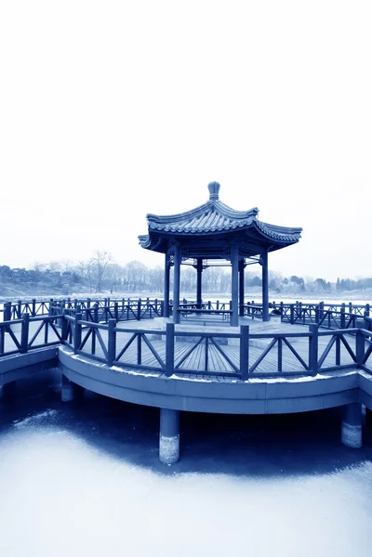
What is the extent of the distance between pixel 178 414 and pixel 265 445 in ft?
6.80

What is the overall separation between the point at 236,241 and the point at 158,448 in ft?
18.2

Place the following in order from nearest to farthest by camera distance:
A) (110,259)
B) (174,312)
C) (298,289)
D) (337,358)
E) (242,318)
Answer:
(337,358) → (174,312) → (242,318) → (110,259) → (298,289)

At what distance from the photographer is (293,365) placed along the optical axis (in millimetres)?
6246

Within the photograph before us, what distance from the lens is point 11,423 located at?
6.86 m

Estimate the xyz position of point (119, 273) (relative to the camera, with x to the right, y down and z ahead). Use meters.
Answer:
(-18.27, -1.41, 79.44)

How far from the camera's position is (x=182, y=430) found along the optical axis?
6.53 metres

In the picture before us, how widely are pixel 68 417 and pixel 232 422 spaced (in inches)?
159

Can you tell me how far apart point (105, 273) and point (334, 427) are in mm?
69725

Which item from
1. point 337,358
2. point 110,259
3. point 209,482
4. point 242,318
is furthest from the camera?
point 110,259

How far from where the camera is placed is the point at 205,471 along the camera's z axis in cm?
508

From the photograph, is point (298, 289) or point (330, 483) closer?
point (330, 483)

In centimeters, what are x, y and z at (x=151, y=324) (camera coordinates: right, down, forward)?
(-142, 187, 1173)

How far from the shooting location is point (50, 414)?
7.32 metres

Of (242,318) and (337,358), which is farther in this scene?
(242,318)

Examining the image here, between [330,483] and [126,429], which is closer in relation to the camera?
[330,483]

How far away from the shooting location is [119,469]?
203 inches

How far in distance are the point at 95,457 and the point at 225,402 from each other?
275 centimetres

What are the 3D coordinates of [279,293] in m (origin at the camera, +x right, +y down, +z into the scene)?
(19.62, 3.22, 60.69)

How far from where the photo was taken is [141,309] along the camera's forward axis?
49.3ft

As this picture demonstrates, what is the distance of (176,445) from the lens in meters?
5.38

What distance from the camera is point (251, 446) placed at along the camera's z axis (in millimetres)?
5938

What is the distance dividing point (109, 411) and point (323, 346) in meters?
6.54
